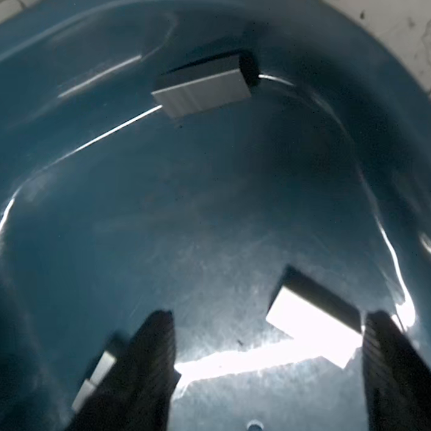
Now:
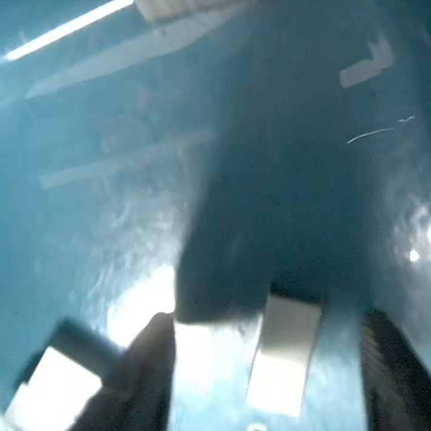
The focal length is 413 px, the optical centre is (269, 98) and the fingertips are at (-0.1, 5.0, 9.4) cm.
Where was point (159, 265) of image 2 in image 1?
[181, 291]
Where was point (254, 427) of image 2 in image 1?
[253, 423]
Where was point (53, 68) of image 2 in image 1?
[110, 152]
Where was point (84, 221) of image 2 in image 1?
[128, 258]
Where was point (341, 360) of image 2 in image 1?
[323, 365]
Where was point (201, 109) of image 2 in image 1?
[206, 177]
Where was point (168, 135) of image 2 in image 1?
[186, 195]
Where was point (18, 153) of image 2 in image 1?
[84, 210]
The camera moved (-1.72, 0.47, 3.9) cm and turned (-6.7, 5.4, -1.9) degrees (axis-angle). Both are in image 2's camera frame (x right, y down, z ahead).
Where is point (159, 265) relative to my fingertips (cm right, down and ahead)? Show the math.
Match in image 1: (181, 291)
Lens distortion: small, but non-square pixels can throw off triangulation
Depth by eye ≈ 9.5 cm
Right of the camera ≈ -2.5 cm
Down from the camera ≈ 3.6 cm
From the fingertips = (right, down, depth) - fingertips = (-2.5, 3.6, 9.5) - (-0.1, 5.0, 9.4) = (-2.4, -1.4, 0.1) cm
Between the fingers? maybe
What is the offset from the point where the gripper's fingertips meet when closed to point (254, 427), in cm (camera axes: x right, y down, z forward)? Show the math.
Match in image 1: (253, 423)
Lens distortion: small
With the camera's turn undone = (253, 423) rotated by (6.7, -5.4, 1.9) degrees = (207, 352)
Shift in y = 352 - 427 = -75 px
Pixels from centre = 352 - 98 = 254 px
Depth = (focal length * move down - pixels from centre * move ahead) / shift = (413 * 0.47 - 254 * 3.9) / (-75) = (194.11 - 990.6) / (-75) = -796.49 / (-75) = 10.6 cm
Right of the camera ≈ -0.4 cm
Down from the camera ≈ 7.9 cm
From the fingertips = (right, down, depth) - fingertips = (-0.4, 7.9, 10.6) - (-0.1, 5.0, 9.4) = (-0.3, 2.9, 1.2) cm
Between the fingers? no
